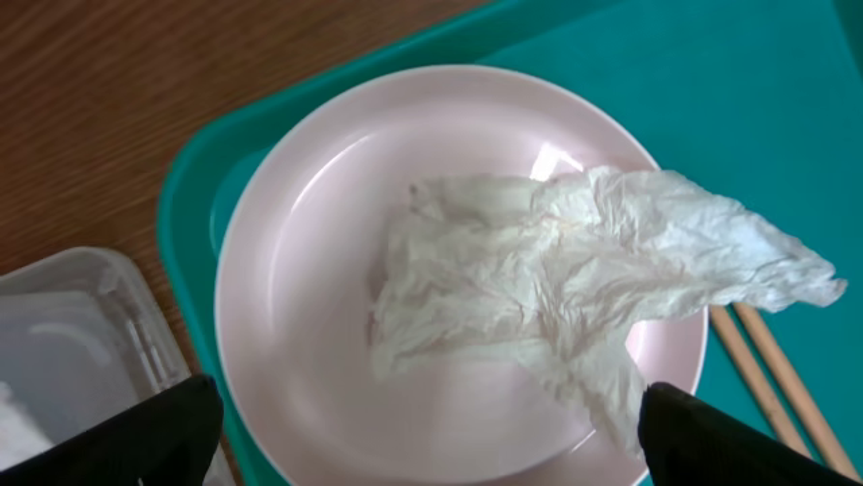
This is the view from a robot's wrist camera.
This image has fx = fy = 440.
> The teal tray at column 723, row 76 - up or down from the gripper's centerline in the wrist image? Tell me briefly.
Up, in the image.
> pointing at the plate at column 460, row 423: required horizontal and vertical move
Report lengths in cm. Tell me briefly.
Just 1.3 cm to the right and 8.0 cm down.
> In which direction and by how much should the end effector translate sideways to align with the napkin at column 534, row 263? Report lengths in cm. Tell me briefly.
I'd say 4.3 cm to the right.
